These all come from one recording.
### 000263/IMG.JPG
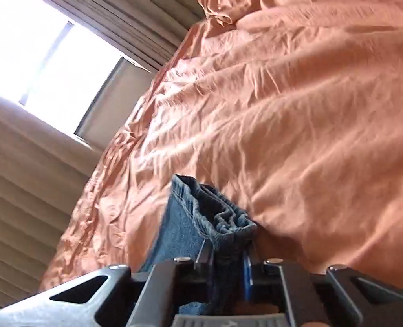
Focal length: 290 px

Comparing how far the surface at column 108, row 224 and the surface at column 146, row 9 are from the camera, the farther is the surface at column 146, row 9.
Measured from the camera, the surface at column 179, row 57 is 0.80 metres away.
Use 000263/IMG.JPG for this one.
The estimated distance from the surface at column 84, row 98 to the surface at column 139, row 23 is 0.61 metres.
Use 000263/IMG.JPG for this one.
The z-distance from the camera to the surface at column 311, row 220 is 0.16 metres.
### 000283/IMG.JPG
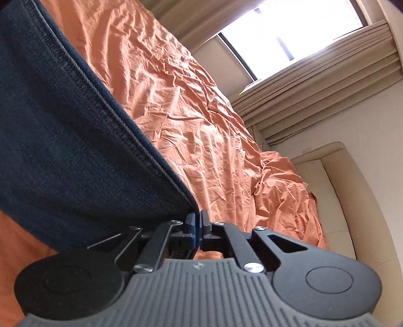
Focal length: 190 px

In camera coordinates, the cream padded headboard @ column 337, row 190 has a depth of 0.98 metres.
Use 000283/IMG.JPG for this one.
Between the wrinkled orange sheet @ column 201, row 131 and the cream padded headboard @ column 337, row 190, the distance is 0.99 metres.
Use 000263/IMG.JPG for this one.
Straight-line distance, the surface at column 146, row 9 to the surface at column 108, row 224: 1.42 metres.
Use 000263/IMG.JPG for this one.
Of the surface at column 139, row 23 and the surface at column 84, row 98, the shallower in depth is the surface at column 139, row 23.
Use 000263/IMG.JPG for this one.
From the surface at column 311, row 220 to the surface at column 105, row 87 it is 1.78 metres.
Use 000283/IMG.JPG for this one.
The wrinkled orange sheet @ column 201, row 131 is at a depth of 0.61 metres.
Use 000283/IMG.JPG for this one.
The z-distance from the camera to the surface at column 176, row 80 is 0.61 metres.
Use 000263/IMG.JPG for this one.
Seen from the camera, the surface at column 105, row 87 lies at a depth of 1.73 metres.
